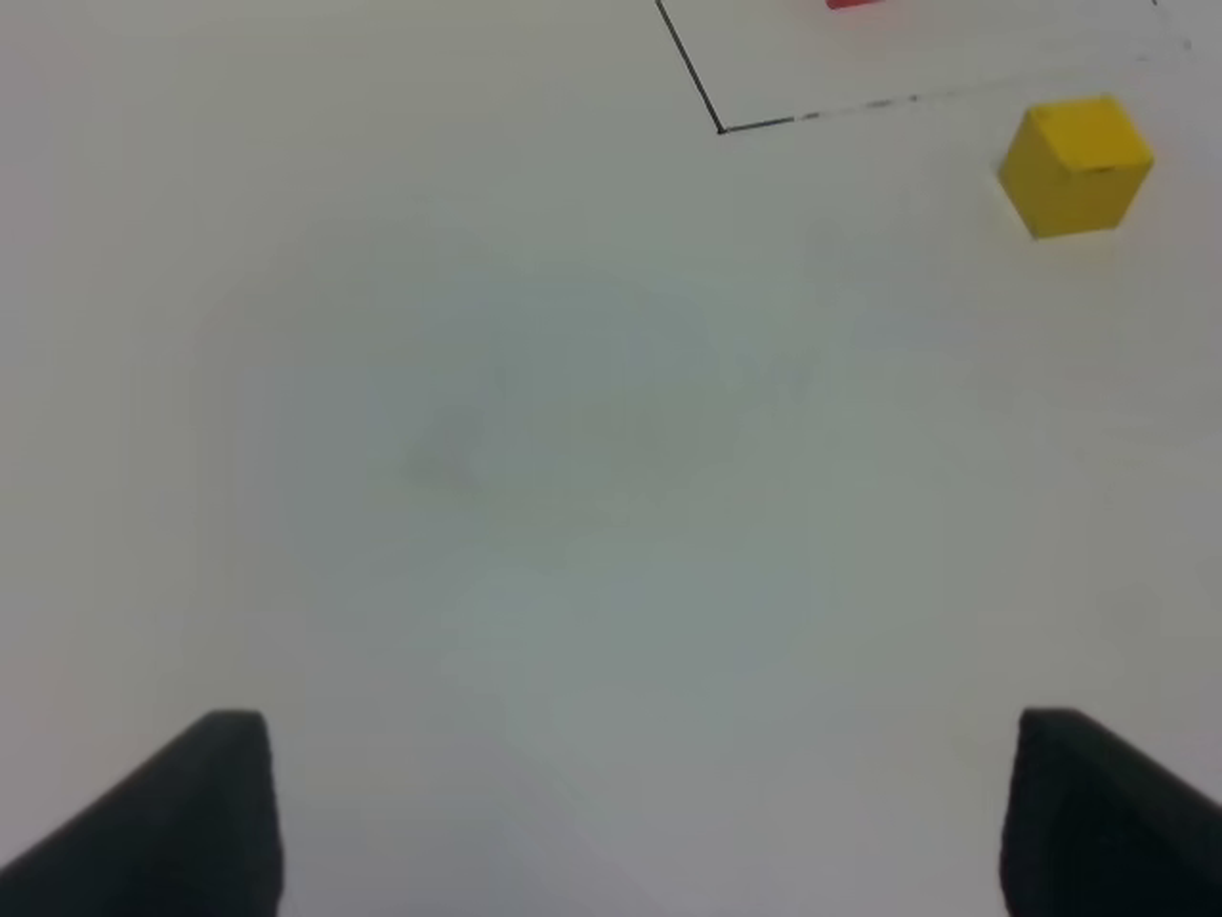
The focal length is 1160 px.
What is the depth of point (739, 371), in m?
0.451
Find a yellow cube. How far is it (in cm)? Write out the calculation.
Pixel: (1079, 161)
Endpoints: (1066, 101), (1085, 229)
Span in pixels = sqrt((1085 - 1066)^2 + (229 - 101)^2) = 129 px
True span ≈ 5.4 cm
Depth = focal length * true span / span in pixels = 1160 * 5.4 / 129 = 48.6 cm
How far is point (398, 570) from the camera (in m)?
0.399
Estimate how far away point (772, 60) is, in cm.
55.8
